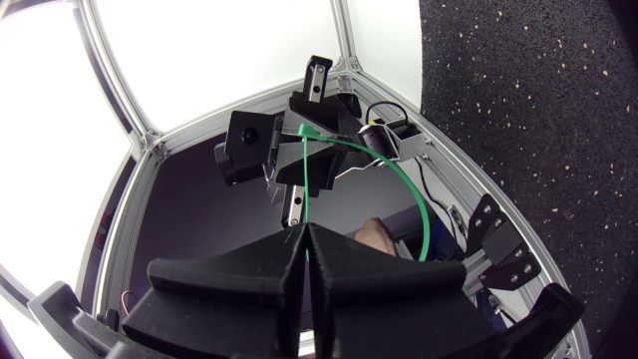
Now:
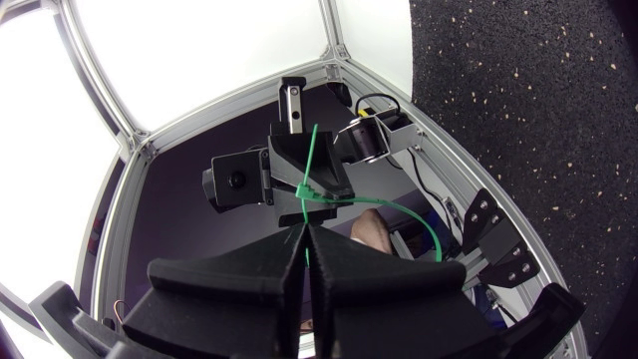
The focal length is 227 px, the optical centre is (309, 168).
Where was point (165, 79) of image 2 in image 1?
[181, 81]
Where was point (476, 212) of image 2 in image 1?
[479, 217]
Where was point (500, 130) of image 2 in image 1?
[503, 138]
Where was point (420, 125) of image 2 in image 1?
[428, 134]
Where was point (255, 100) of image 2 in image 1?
[268, 107]
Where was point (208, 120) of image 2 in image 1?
[221, 124]
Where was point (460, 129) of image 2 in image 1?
[465, 138]
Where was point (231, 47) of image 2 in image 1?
[247, 54]
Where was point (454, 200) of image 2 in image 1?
[458, 208]
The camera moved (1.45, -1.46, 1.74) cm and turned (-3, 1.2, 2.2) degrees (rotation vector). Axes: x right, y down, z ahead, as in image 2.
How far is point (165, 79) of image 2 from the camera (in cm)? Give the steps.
Match in image 1: (181, 81)
Lens distortion: too large to triangulate
Depth ≈ 56.5 cm
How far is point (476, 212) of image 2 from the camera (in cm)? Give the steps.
Match in image 1: (479, 217)
Lens distortion: too large to triangulate
Depth ≈ 27.7 cm
